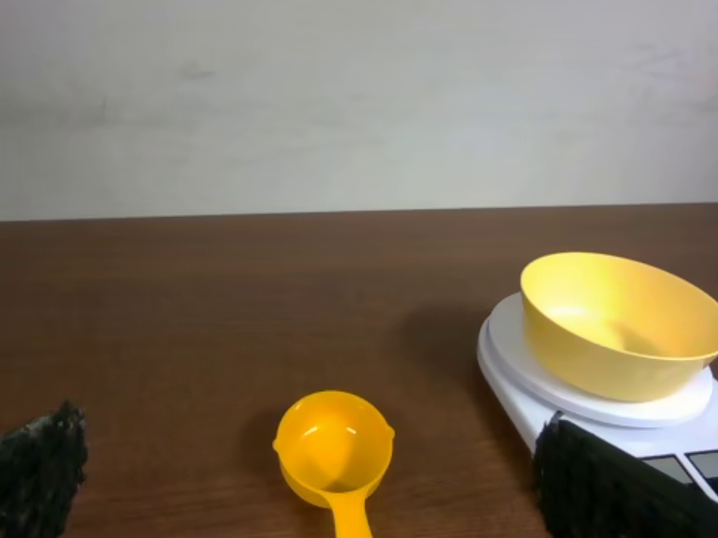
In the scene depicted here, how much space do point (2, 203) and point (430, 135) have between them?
524 mm

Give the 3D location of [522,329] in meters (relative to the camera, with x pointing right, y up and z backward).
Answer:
(0.118, -0.044, -0.363)

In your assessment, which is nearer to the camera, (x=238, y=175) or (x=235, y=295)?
(x=235, y=295)

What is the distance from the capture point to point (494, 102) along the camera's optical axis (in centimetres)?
60.4

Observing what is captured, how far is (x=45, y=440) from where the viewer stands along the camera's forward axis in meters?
0.08

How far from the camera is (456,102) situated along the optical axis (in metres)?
0.59

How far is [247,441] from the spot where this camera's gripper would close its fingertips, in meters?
0.23

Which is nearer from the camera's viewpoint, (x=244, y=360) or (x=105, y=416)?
(x=105, y=416)

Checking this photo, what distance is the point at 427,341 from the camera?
407 mm

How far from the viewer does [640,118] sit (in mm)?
654

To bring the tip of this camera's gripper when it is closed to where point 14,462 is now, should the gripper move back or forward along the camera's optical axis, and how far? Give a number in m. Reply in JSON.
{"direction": "back", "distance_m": 0.025}

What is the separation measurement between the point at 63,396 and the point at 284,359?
159mm

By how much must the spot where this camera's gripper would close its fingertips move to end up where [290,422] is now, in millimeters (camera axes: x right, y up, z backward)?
(-31, -56, -186)

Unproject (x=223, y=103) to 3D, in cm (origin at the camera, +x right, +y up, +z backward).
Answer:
(-15.4, 18.8, -54.0)

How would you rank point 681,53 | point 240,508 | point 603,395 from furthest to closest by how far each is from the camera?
point 681,53 → point 603,395 → point 240,508

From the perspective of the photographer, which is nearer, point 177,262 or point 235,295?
point 235,295

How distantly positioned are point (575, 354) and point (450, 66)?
1.309 feet

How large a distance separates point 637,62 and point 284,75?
429mm

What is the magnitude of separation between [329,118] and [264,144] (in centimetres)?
8.4

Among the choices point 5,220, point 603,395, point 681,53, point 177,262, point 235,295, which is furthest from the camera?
point 681,53

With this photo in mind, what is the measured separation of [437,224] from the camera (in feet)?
2.04

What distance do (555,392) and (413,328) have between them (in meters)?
0.14

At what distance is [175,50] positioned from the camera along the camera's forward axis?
504 millimetres

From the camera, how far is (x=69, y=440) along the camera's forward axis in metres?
0.09

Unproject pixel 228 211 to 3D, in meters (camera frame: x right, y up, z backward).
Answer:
(-0.166, 0.073, -0.604)

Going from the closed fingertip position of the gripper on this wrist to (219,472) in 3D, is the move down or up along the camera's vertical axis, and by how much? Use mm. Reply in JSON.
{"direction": "down", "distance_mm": 87}

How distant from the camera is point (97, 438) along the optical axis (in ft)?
0.96
